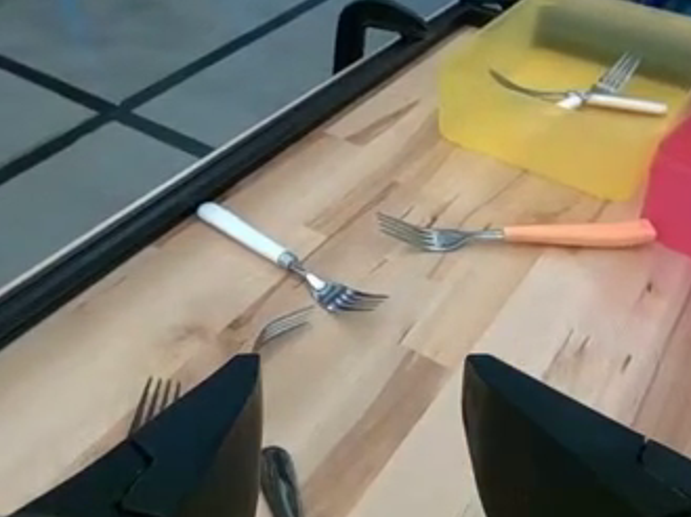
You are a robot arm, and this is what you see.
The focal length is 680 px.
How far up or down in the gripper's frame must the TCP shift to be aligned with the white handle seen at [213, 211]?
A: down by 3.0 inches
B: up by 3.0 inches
A
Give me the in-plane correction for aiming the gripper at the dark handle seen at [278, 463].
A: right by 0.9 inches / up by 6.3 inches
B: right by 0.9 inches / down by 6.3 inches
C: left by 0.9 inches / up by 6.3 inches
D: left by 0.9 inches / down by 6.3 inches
D
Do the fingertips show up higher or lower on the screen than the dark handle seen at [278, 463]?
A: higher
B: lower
A
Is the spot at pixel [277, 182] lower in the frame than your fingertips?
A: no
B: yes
A
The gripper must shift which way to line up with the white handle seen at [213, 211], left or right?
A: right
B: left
B
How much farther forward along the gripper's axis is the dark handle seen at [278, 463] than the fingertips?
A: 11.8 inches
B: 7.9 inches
B
